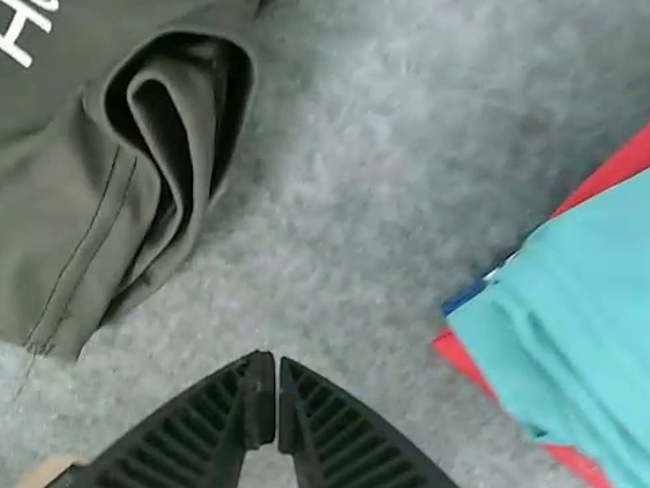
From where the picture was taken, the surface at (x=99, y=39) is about 211 mm away.
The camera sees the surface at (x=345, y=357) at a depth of 250 mm.
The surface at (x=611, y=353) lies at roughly 180 mm from the camera.
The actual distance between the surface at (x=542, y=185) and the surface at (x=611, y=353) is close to 77 mm.
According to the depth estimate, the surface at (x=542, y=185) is 234 mm from the camera.
